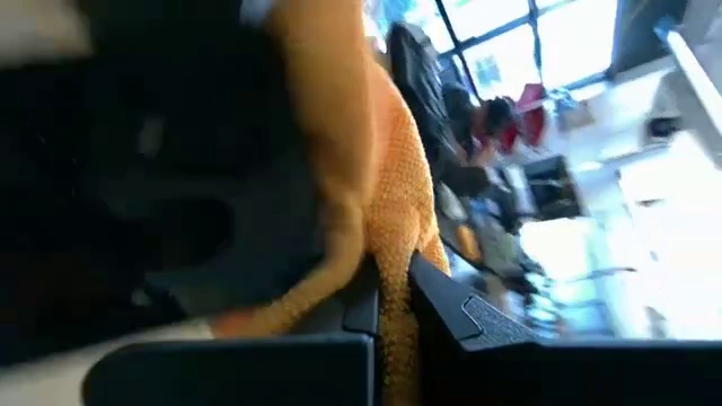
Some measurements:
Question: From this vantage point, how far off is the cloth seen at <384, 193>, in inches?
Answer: 4 in.

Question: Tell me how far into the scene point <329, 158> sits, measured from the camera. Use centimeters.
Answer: 9 cm.

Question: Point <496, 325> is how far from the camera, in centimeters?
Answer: 6 cm.

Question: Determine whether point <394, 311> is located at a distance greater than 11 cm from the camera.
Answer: No.

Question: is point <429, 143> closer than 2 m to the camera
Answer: Yes.

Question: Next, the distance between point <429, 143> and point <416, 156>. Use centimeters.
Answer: 113 cm.

